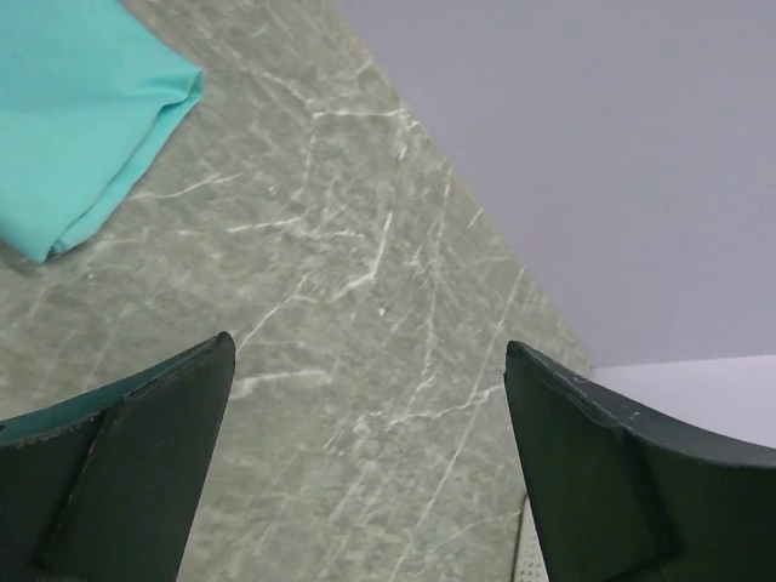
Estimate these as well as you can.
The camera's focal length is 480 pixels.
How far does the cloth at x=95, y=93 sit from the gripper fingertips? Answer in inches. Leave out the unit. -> 10.8
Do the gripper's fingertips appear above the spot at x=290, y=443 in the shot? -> yes
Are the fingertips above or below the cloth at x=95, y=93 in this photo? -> below
